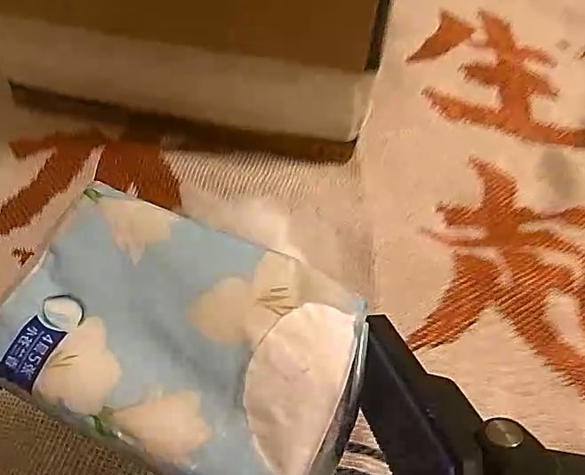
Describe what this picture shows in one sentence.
A floral plastic-wrapped pack lies on a cream cloth with large orange-red characters, with a brown and cream box-like object behind it and part of a black gripper at the lower right.
depth from camera for the blue tissue pack at <171, 363>
9.9 cm
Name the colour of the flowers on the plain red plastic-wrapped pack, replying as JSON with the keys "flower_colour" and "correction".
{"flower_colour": "cream", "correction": "The pack is not plain red; it has a light blue background with a floral print."}
